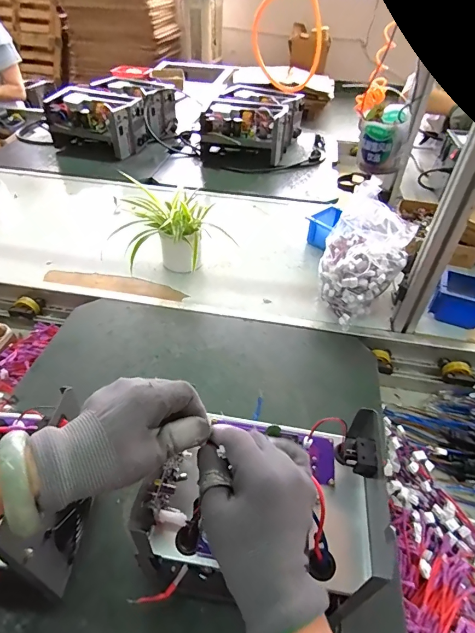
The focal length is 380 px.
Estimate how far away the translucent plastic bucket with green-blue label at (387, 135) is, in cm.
52.1
